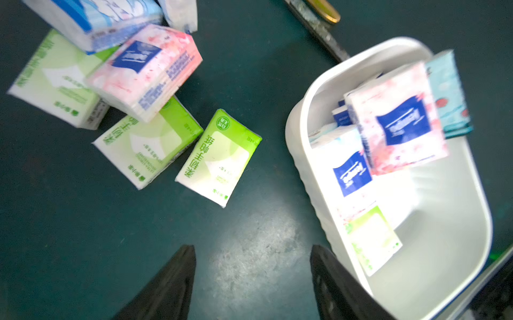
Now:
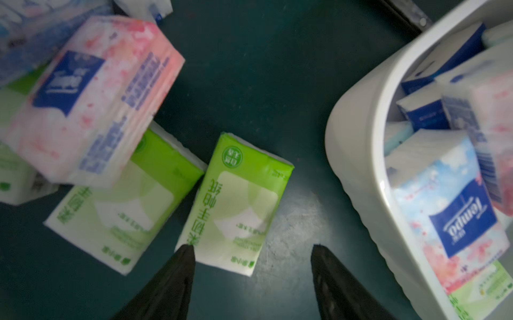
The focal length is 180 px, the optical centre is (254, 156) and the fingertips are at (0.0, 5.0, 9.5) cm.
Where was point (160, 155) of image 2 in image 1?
[177, 113]
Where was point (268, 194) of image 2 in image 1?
[243, 151]
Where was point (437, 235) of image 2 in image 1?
[337, 180]
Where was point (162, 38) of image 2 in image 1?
[193, 44]
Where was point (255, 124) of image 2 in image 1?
[240, 111]
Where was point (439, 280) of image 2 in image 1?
[339, 213]
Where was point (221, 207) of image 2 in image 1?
[211, 154]
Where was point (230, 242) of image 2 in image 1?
[214, 178]
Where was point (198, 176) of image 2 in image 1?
[199, 132]
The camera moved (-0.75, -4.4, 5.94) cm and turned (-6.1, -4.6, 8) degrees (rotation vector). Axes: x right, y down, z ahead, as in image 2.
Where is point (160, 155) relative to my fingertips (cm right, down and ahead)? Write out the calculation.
In image 1: (177, 113)
Lens distortion: small, but non-square pixels can throw off triangulation
Depth ~ 10.4 cm
Right of the camera = (x - centre x) * depth / focal length = (160 - 254) * 10.4 / 180 = -5.4 cm
Down from the camera = (y - centre y) * depth / focal length = (155 - 156) * 10.4 / 180 = -0.1 cm
From the fingertips = (right, down, depth) - fingertips = (-5.4, -0.1, 10.4) - (0.0, 5.0, 9.5) = (-5.4, -5.1, 0.9) cm
If I closed now, would that point be between the fingertips? no
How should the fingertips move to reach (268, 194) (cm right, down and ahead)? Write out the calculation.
In image 1: (243, 151)
Lens distortion: small
Corrected for the turn = (243, 151) rotated by (6.1, 4.6, -8) degrees = (255, 132)
Disparity in y = 132 - 194 = -62 px
Pixels from centre = 132 - 156 = -24 px
Depth = (focal length * move down - pixels from centre * move ahead) / disparity = (180 * (-4.4) - (-24) * 5.94) / (-62) = (-792 - (-142.56)) / (-62) = -649.44 / (-62) = 10.5 cm
Right of the camera = (x - centre x) * depth / focal length = (268 - 254) * 10.5 / 180 = 0.8 cm
Down from the camera = (y - centre y) * depth / focal length = (194 - 156) * 10.5 / 180 = 2.2 cm
From the fingertips = (right, down, depth) - fingertips = (0.8, 2.2, 10.5) - (0.0, 5.0, 9.5) = (0.8, -2.8, 1.0) cm
If I closed now, would that point be between the fingertips? no
